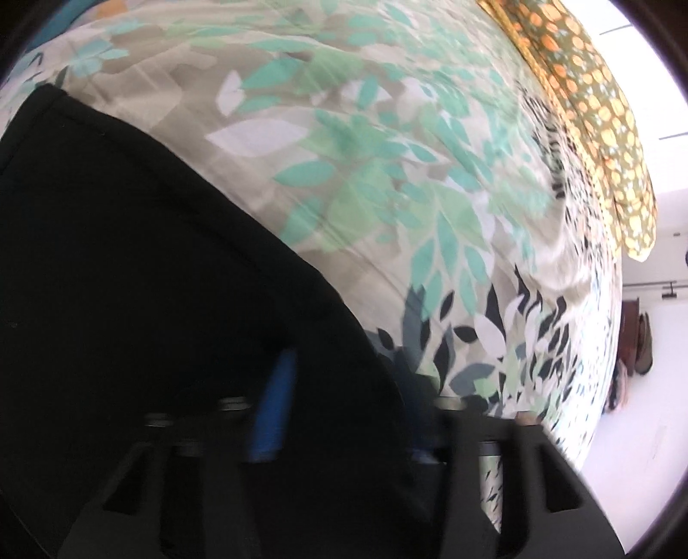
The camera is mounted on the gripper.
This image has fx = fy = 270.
[request] Distance of point (168, 360) from the lens in inches? A rough figure will do.
[reply] 4 inches
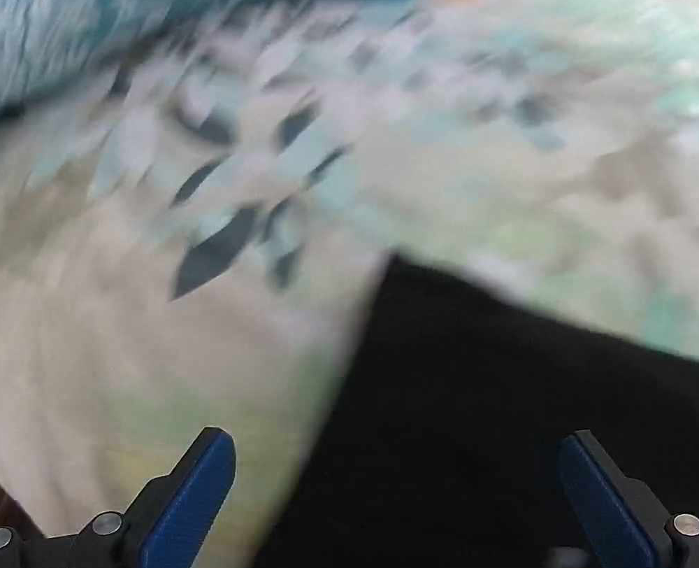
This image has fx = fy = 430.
[request] Distance of point (370, 422) from the lens in inches? A rough figure will do.
[reply] 6 inches
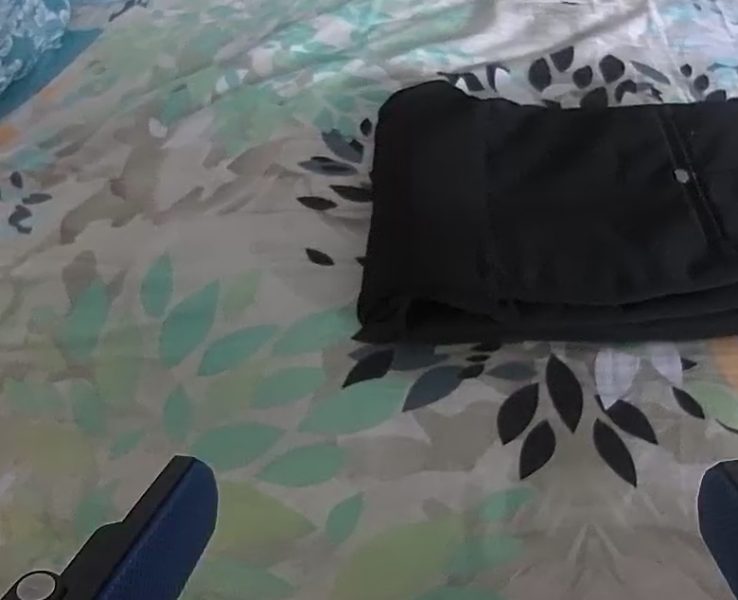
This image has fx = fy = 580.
[request] Distance of point (26, 203) from the lens in inches? A rough figure will do.
[reply] 17 inches
